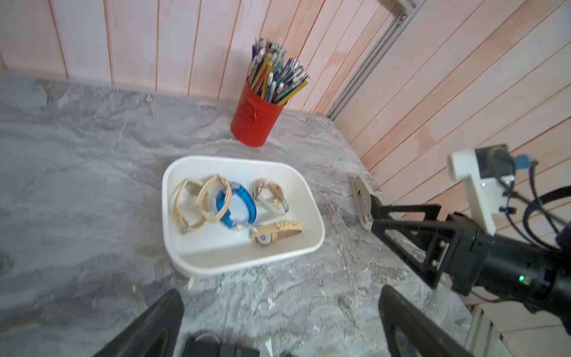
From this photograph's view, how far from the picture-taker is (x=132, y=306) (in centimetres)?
22.5

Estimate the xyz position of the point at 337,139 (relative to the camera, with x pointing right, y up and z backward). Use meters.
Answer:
(0.202, 0.140, -0.703)

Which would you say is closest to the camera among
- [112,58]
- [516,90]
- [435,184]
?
[112,58]

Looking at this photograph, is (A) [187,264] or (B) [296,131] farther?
(B) [296,131]

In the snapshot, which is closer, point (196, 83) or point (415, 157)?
point (196, 83)

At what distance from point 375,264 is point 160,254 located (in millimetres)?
420

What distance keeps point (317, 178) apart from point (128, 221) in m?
0.397

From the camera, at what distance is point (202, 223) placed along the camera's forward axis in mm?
302

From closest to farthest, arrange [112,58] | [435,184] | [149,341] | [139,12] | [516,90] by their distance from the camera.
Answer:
[149,341], [139,12], [112,58], [516,90], [435,184]

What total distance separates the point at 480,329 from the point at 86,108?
3.112 ft

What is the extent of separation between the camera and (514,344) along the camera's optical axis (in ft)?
1.655

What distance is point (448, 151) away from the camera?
1.873 ft

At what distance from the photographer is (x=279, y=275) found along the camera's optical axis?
0.328 metres

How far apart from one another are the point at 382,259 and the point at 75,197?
56.3 cm

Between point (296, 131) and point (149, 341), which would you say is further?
point (296, 131)

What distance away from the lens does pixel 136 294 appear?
0.762ft

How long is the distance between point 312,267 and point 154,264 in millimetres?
248

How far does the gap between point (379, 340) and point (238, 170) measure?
368 mm

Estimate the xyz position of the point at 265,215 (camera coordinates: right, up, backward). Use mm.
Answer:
(-29, -58, -374)

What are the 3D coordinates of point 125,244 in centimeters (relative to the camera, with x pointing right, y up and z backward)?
(-19.7, -7.4, -25.5)

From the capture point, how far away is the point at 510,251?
198mm

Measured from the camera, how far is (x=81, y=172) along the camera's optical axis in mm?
276

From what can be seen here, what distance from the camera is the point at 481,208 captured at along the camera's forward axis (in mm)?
213
